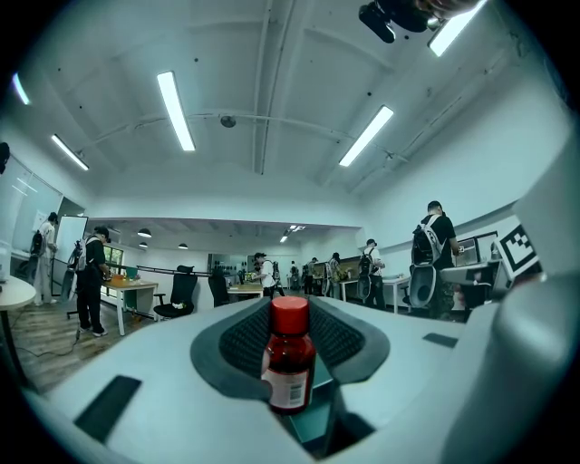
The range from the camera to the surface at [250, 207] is 291 cm.
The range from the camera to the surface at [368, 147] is 230 cm.
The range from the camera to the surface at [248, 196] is 297 cm.
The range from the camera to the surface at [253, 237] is 544 cm.
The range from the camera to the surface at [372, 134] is 154 cm.
